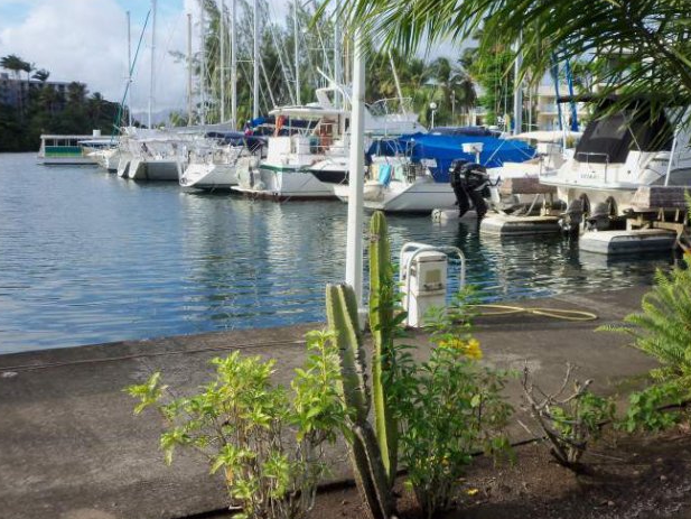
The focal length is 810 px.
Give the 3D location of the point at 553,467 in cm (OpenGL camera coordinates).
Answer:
(117, -117, -455)

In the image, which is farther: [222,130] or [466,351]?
[222,130]

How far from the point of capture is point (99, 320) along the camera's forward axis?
43.6ft

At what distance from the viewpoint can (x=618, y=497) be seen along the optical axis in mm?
4176

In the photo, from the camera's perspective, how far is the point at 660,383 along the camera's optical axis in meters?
5.45

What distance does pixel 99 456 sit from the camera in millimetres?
4697

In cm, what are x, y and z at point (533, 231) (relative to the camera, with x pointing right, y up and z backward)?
(581, 86, -2498)

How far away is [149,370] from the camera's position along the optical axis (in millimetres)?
6451

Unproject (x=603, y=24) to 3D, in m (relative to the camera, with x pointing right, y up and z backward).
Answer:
(1.26, 1.15, -3.95)

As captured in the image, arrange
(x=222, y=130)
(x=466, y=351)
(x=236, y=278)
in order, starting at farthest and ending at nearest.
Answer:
(x=222, y=130) → (x=236, y=278) → (x=466, y=351)

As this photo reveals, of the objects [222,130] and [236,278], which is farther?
[222,130]

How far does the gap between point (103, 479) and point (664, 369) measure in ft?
11.5

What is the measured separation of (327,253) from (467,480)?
58.0ft

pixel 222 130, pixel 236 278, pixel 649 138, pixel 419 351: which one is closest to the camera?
pixel 419 351

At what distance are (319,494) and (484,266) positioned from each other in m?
15.7

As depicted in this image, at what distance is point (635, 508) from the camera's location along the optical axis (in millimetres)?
4055

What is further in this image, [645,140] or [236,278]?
[645,140]

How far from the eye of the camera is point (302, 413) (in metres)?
3.33

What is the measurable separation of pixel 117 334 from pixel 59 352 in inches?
214

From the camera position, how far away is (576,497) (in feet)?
13.7

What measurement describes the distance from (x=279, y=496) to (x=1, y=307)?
41.2 feet

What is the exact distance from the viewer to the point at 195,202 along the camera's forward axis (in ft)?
130

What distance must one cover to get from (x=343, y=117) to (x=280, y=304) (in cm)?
2714
